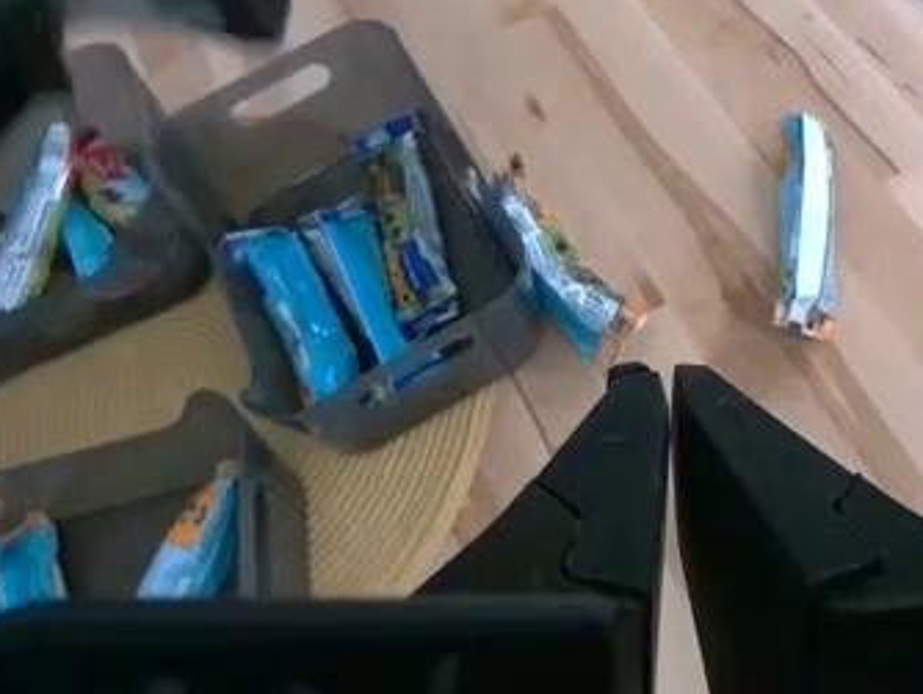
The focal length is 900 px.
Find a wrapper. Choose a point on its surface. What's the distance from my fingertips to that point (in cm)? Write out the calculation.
Where the fingertips would meet: pixel (684, 414), depth ≈ 10.9 cm
Wrapper: pixel (194, 559), depth ≈ 40.0 cm
Ahead = object depth − fingertip depth = 40.0 − 10.9 = 29.1 cm
Right of the fingertips ≈ -19.0 cm
Down from the fingertips ≈ 11.5 cm
Total distance = √(ahead² + right² + down²) = √(29.1² + (-19.0)² + 11.5²) = 36.6 cm
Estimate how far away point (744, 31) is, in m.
0.544
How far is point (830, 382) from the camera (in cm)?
43.0
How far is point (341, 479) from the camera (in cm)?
44.1
